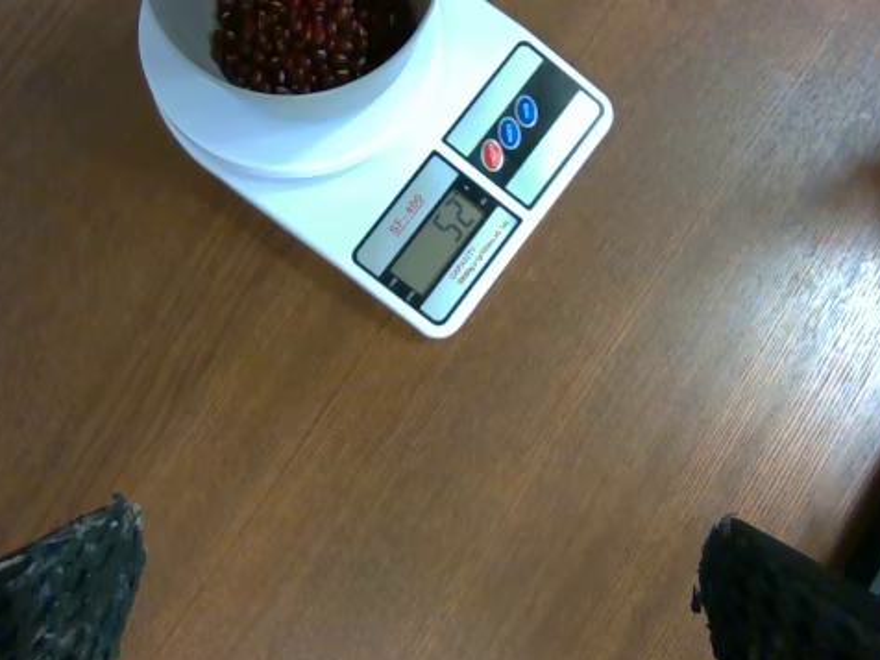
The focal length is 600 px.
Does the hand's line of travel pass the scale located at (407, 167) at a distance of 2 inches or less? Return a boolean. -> true
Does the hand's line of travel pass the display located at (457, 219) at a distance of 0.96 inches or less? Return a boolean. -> true
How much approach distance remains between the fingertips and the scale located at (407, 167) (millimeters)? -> 228 millimeters
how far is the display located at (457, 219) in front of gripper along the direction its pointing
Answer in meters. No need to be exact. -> 0.22 meters
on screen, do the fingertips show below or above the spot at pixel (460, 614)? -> above
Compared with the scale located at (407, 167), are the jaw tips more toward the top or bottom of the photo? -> bottom
